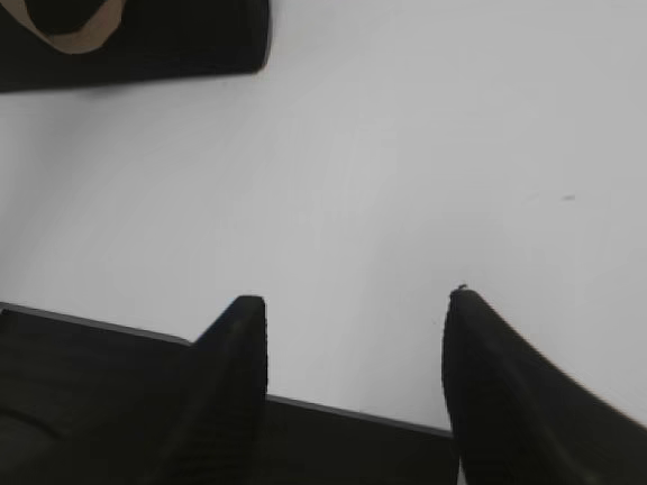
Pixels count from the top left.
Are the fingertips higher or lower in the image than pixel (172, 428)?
higher
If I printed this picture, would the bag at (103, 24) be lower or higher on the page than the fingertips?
higher
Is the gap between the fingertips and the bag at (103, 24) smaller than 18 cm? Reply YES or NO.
NO
